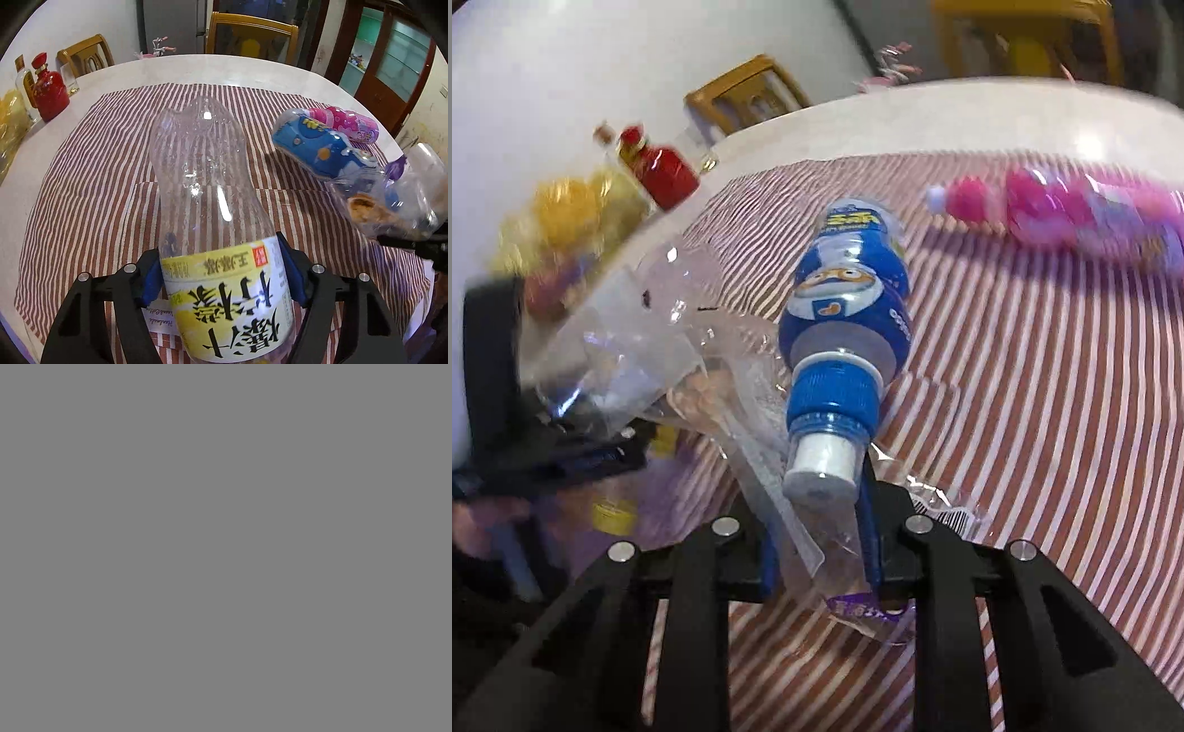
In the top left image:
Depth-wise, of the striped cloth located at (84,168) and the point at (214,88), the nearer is the striped cloth located at (84,168).
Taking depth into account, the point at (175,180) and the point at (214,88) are 0.257 metres apart.
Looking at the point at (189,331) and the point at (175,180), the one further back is the point at (175,180).
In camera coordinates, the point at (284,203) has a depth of 0.159 metres.
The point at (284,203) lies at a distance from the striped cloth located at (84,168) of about 0.237 metres.
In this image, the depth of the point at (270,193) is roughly 0.164 metres.
